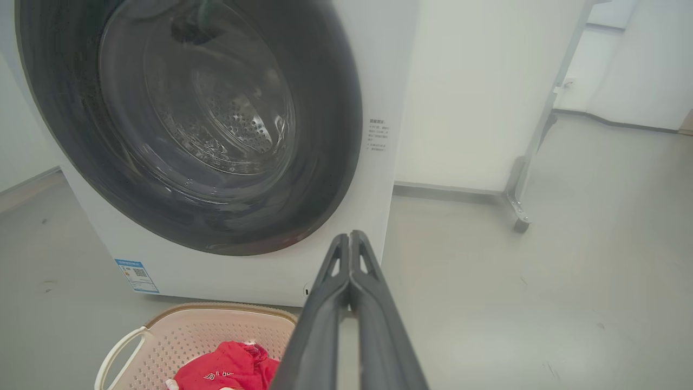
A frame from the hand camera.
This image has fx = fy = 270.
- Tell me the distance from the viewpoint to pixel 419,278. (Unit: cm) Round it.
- Roughly 71 cm from the viewpoint.
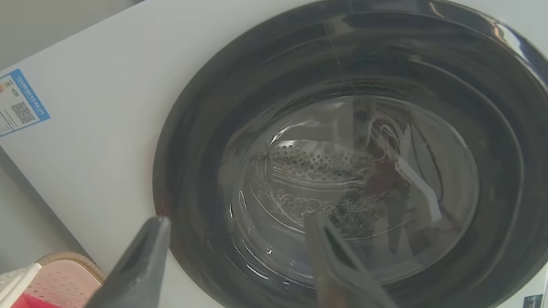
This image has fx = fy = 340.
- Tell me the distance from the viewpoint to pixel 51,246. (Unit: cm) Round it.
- Roughly 52 cm from the viewpoint.
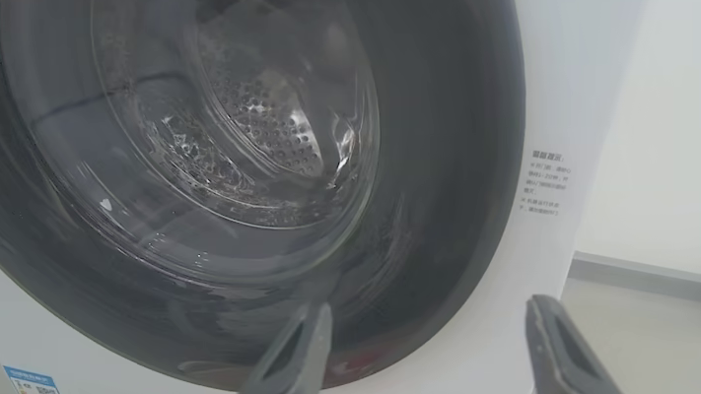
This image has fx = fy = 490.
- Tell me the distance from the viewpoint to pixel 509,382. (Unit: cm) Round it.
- Roughly 39 cm from the viewpoint.
